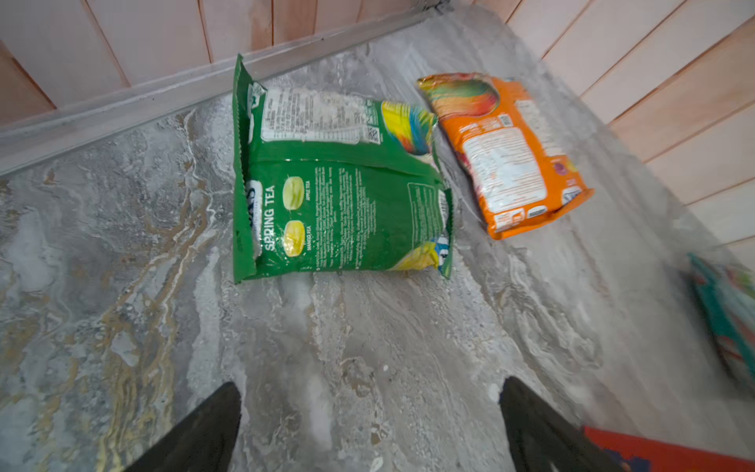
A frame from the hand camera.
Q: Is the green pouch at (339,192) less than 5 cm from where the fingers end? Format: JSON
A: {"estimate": false}
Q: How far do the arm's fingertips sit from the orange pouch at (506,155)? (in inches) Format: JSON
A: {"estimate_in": 8.1}
